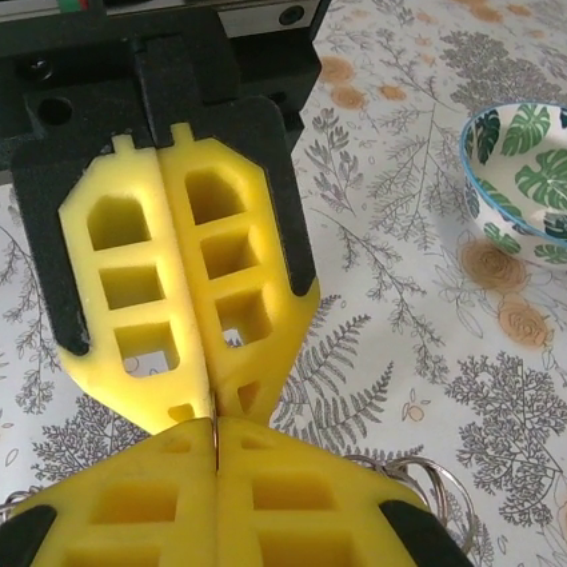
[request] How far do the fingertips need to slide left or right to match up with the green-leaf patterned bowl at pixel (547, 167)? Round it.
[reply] 22 centimetres to the right.
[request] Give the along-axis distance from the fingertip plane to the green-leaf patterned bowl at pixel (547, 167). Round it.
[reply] 26 centimetres.
